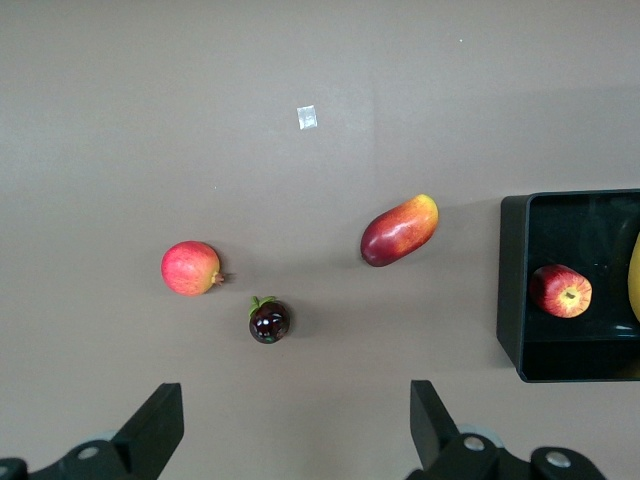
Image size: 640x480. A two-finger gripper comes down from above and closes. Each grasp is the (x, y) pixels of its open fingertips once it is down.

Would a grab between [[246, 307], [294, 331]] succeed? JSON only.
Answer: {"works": true}

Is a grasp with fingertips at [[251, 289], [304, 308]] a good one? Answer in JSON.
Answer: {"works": false, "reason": "slips"}

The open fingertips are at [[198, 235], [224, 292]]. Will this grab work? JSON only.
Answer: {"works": false, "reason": "slips"}

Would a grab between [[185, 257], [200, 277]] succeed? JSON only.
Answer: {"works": false, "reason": "too_narrow"}

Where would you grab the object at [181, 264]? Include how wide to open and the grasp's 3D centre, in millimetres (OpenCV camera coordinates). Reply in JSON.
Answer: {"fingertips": [[175, 240], [210, 293]], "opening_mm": 90, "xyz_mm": [-185, 33, 550]}

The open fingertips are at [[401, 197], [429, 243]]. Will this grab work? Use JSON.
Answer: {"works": true}

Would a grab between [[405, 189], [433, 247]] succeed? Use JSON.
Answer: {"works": true}

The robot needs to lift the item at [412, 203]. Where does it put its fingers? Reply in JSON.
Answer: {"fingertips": [[382, 205], [412, 256]]}

